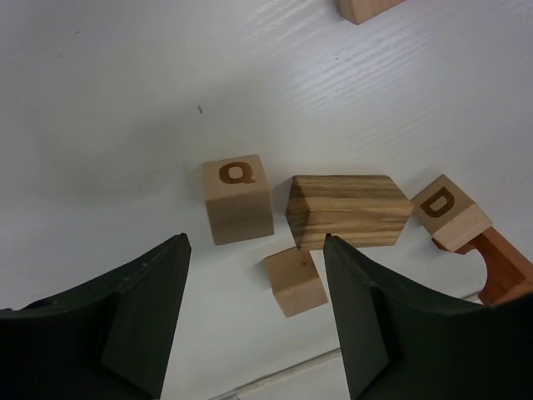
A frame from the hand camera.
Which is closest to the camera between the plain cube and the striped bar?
The striped bar
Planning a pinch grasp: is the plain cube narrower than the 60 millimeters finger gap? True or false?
True
